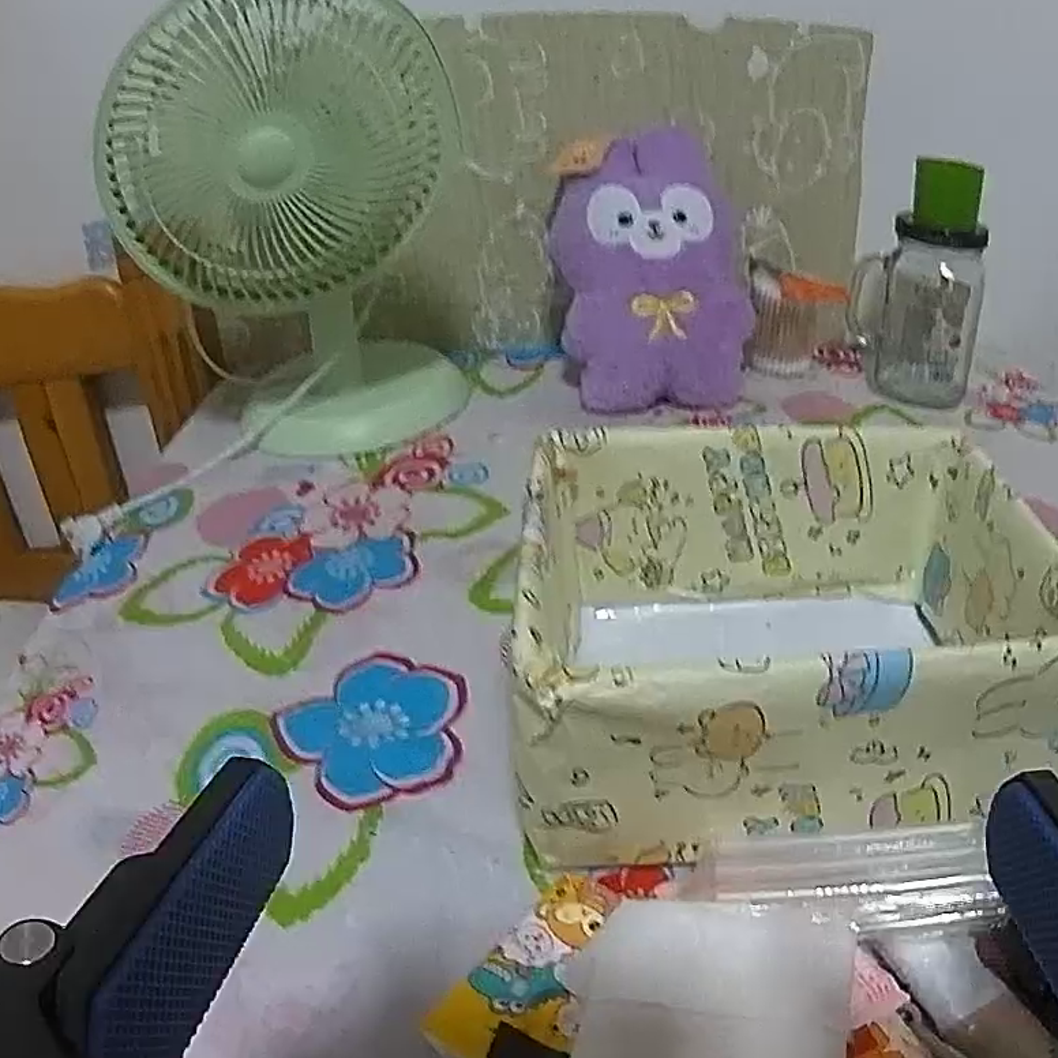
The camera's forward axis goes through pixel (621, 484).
Assuming the axes x right, y down, z forward, what is the location of the purple plush bunny in cm relative to the camera?
(0.7, -20.1, 56.7)
Could you estimate the x, y, z coordinates of the green lid relative to the camera? I'd like them in cm, and the axes are x right, y down, z forward.
(22.4, -23.9, 53.5)
